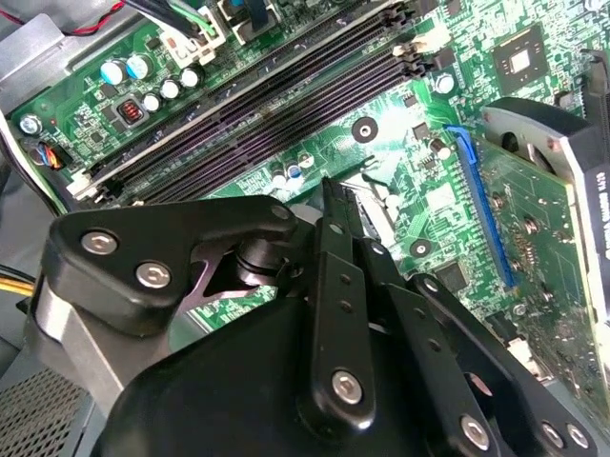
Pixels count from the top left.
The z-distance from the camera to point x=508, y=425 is 8.6 centimeters.
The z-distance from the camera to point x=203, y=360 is 6.4 centimeters.
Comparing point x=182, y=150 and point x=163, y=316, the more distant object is point x=182, y=150.
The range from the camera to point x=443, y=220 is 19.9 centimeters.
